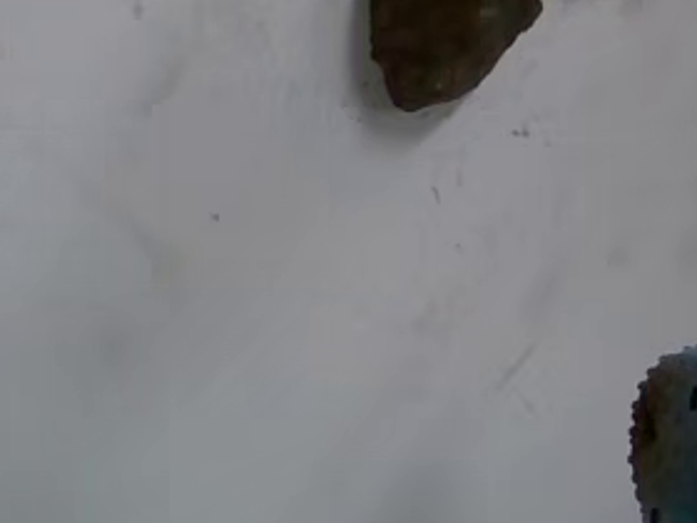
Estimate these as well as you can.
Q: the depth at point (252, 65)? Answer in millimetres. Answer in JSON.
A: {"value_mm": 166}
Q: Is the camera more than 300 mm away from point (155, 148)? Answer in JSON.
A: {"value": false}
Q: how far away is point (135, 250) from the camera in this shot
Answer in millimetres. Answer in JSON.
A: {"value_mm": 161}
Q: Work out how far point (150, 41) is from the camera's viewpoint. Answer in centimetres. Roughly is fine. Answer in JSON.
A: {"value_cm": 16}
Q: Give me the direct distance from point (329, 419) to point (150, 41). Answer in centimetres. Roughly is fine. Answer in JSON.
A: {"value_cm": 7}
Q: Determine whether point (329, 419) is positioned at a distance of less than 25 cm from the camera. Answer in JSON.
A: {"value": true}
